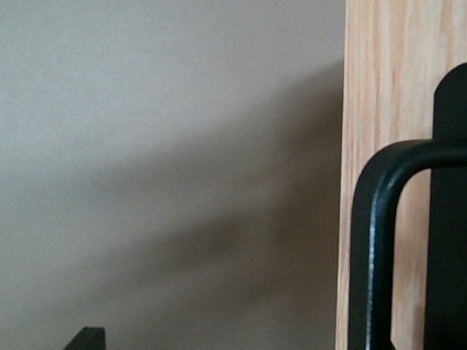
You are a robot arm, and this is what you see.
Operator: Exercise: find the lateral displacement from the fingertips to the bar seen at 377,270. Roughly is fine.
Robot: 4 cm right
